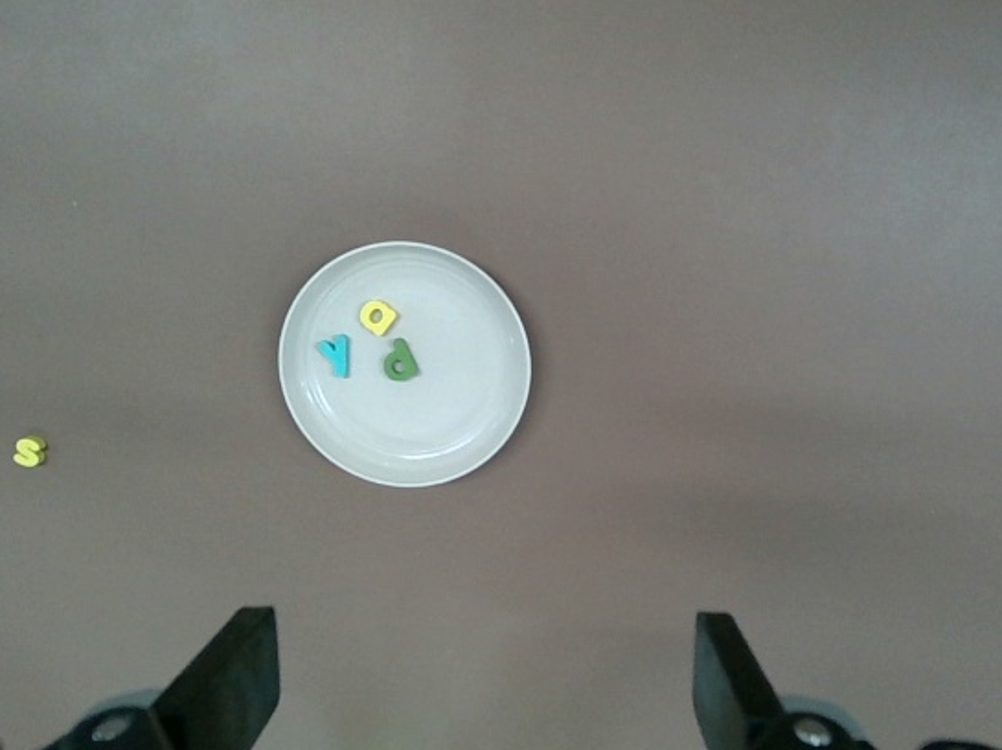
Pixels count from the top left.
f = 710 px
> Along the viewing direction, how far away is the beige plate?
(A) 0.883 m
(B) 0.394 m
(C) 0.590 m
(C) 0.590 m
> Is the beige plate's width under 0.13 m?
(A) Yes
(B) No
(B) No
